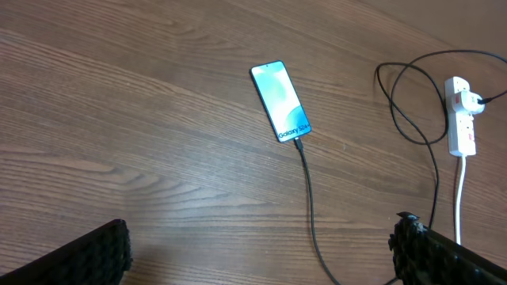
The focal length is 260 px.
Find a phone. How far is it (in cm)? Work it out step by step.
Position in the image: (270, 74)
Opposite edges: (265, 64), (296, 137)
Size in pixels = √((296 - 265)² + (137 - 64)²) = 79 px
Actual size ≈ 15.5 cm
Depth = focal length · actual size / size in pixels = 260 · 15.5 / 79 = 51.0 cm
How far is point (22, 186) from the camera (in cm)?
35.4
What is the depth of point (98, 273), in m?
0.08
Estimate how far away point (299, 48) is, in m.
0.55
